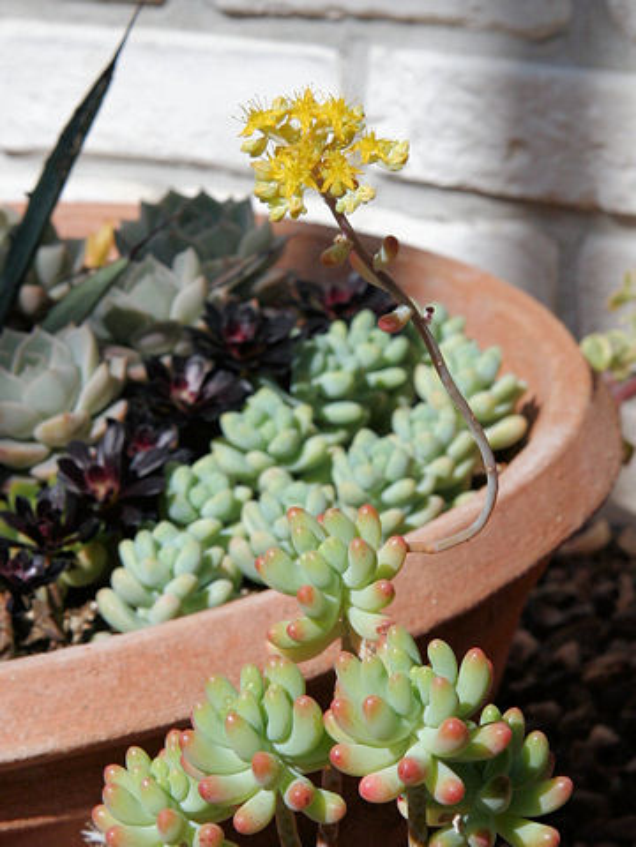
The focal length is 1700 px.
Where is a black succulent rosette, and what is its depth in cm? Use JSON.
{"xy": [184, 399], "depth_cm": 84.5}
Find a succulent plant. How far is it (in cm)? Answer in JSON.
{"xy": [260, 747], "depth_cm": 54.0}
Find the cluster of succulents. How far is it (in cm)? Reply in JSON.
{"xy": [336, 456], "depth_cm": 81.6}
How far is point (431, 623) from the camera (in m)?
0.690
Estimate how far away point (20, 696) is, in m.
0.645
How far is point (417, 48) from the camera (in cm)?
117.1
